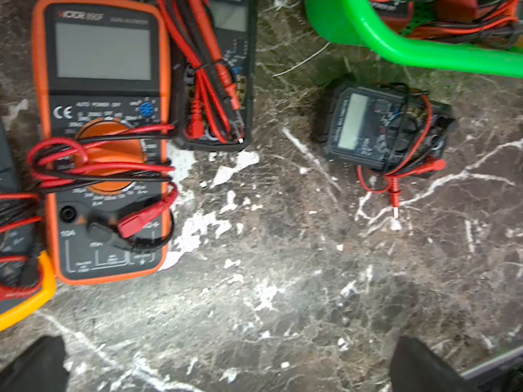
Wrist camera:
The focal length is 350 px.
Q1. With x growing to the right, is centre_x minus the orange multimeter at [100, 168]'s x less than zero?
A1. No

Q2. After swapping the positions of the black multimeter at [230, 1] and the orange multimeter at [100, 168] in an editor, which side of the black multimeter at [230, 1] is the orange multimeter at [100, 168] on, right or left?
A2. Right

